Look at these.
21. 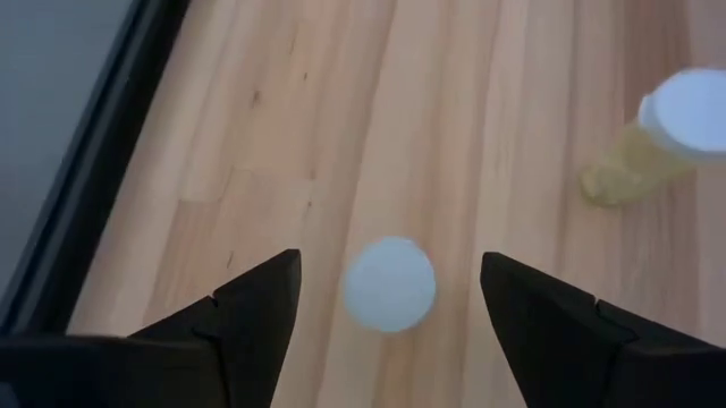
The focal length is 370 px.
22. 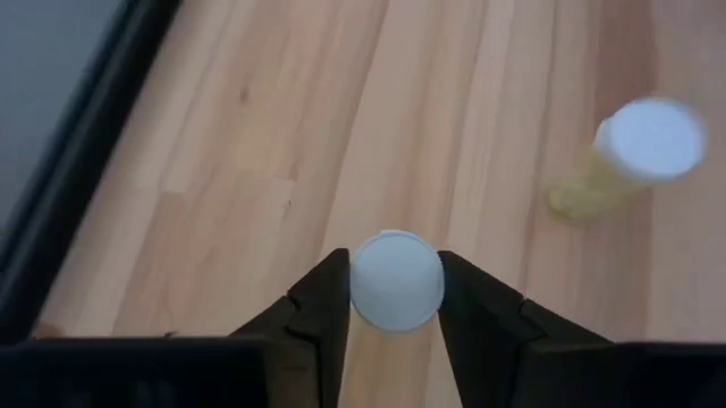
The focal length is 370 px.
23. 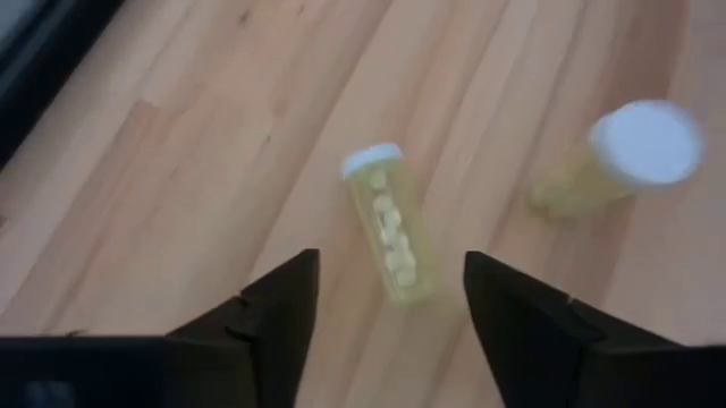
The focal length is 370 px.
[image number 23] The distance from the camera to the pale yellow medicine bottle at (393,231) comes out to 15.9 centimeters.
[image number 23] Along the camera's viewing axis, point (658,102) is 17.3 centimeters out.
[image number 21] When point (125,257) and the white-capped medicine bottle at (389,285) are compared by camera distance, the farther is point (125,257).
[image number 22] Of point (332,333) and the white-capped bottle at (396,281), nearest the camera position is point (332,333).
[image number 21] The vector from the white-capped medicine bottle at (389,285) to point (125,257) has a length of 14.9 centimeters.
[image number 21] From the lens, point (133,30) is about 20.2 centimeters away.
